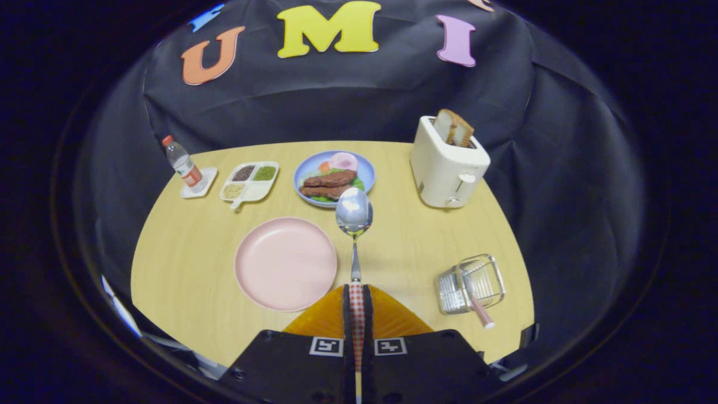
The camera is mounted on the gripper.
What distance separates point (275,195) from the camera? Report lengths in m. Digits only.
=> 0.456
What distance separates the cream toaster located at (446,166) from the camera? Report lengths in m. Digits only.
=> 0.339
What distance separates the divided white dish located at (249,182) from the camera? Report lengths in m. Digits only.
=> 0.468
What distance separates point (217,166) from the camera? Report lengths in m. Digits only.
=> 0.539
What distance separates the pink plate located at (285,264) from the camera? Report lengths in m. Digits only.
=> 0.326
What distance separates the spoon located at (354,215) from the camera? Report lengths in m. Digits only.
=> 0.173
